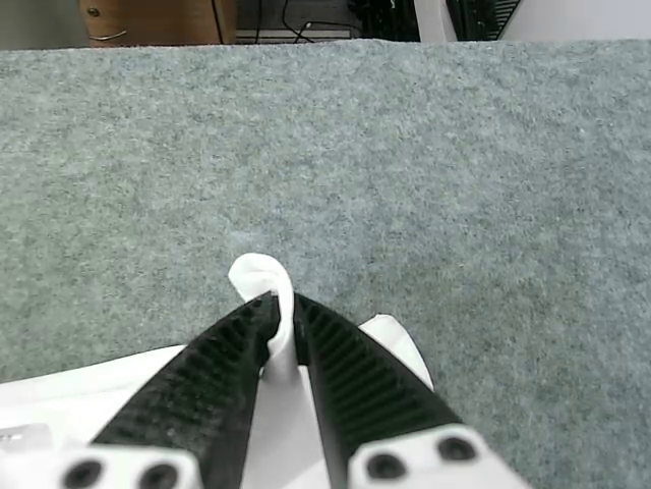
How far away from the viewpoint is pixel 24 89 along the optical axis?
280mm

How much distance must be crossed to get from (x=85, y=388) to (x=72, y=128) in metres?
0.153

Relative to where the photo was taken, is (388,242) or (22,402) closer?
(22,402)

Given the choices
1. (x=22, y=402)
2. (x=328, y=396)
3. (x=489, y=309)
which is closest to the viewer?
(x=328, y=396)

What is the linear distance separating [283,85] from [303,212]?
0.090 metres

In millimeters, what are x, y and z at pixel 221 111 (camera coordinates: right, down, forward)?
(-61, -78, 285)

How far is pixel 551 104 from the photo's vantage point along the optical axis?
308mm

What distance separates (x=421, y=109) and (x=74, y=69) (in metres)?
0.219

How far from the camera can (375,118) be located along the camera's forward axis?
0.293m

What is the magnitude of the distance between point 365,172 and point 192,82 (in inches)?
4.85

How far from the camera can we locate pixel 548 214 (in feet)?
0.909

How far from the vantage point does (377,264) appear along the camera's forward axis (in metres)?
0.257

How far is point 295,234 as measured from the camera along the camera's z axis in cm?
25.9

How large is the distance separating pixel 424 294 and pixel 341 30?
97.3 cm

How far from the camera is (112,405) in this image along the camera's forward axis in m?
0.192

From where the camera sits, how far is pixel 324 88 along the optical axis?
29.8 centimetres

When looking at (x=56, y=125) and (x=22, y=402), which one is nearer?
(x=22, y=402)

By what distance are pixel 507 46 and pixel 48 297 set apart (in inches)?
12.86

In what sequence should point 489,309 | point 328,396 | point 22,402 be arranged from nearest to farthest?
point 328,396 < point 22,402 < point 489,309

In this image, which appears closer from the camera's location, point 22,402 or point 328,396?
point 328,396

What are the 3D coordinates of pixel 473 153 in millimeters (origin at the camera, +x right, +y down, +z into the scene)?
(96, -53, 289)

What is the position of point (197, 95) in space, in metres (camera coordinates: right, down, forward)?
(-0.076, -0.089, 0.288)

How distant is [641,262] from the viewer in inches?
10.63
